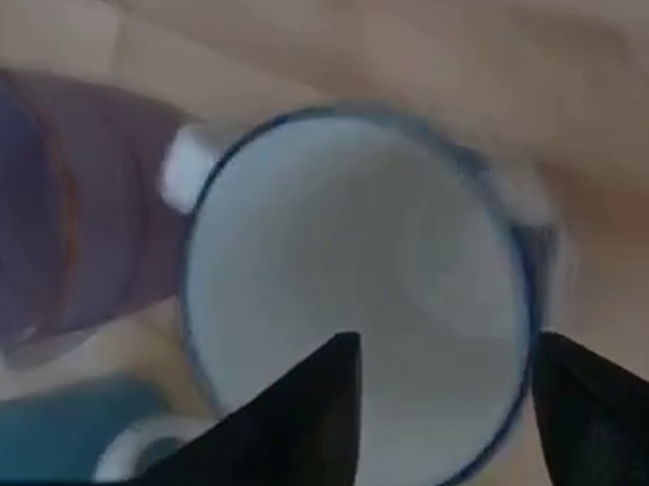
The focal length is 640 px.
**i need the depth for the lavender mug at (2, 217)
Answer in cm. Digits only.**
21.0

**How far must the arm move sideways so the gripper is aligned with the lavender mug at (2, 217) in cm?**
14.3 to the left

